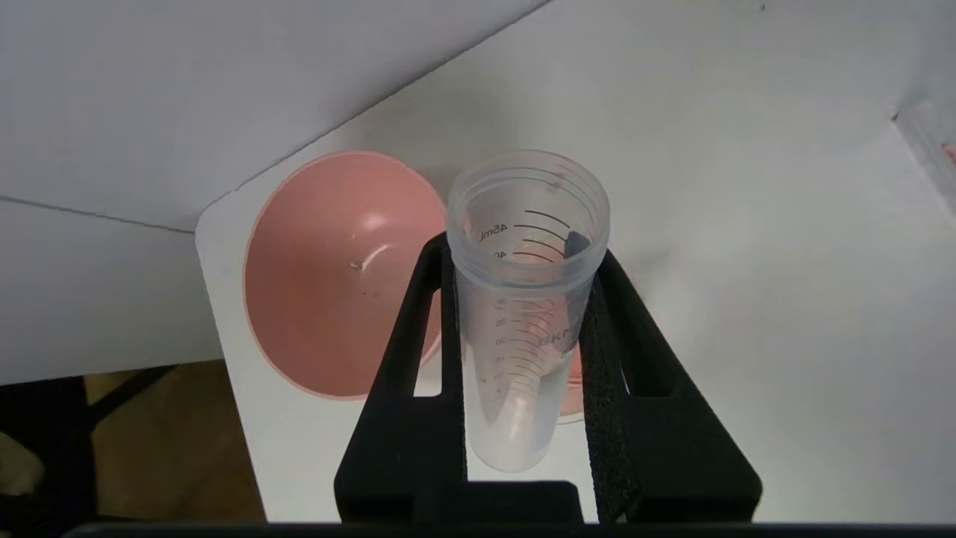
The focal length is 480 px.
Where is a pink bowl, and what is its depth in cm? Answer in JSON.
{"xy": [353, 214], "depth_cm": 34.2}
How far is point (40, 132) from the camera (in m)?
0.276
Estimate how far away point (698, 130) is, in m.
0.303
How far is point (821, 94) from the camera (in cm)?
28.3
